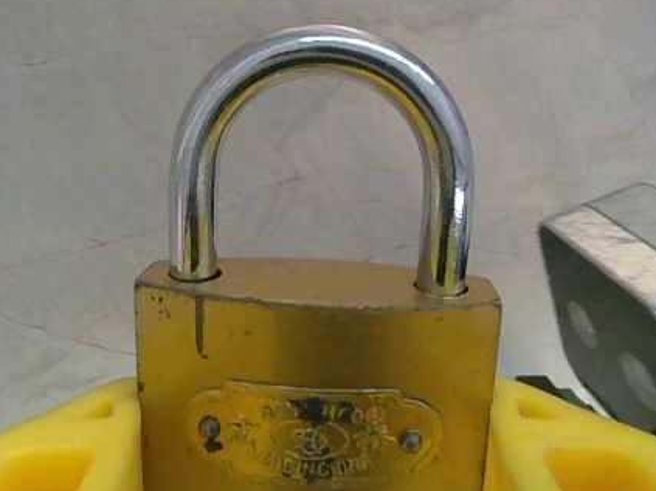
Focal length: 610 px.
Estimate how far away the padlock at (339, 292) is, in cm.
7.8
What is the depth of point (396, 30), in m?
0.34
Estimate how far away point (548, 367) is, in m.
0.34
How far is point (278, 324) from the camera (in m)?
0.07
